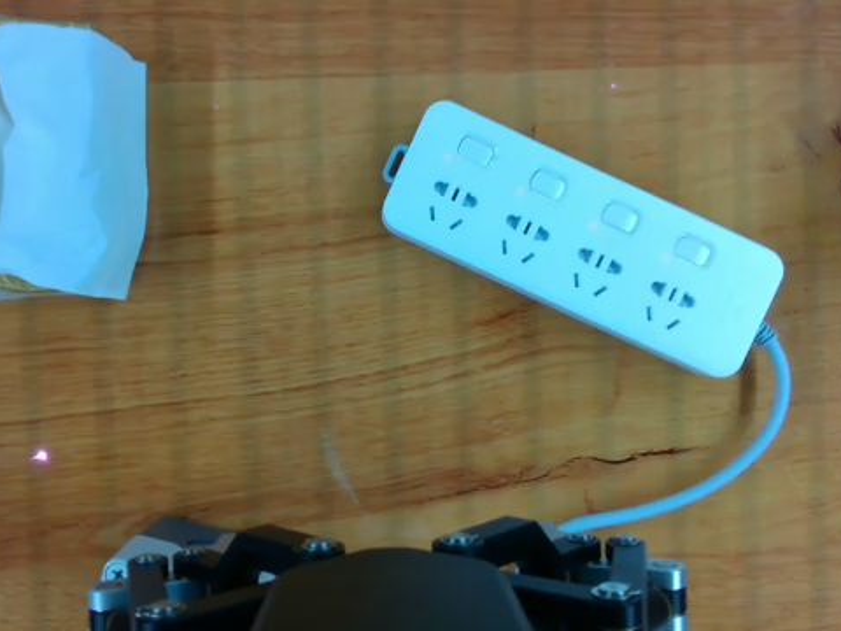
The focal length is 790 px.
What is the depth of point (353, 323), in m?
0.448
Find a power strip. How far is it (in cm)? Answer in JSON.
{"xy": [498, 202], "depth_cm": 41.8}
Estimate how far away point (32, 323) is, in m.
0.445
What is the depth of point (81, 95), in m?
0.390
